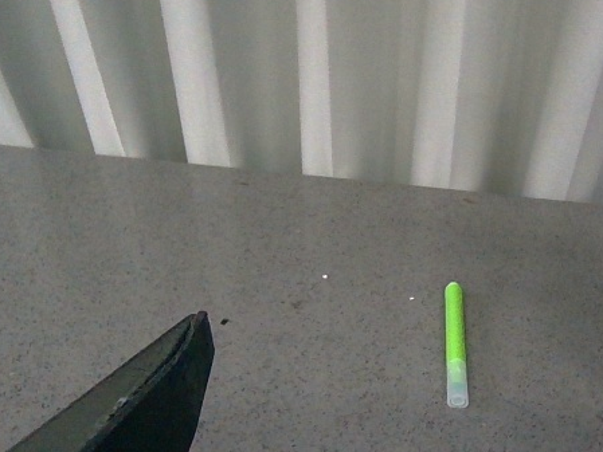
The gap from the gripper tips to the green marker is around 0.339 metres.
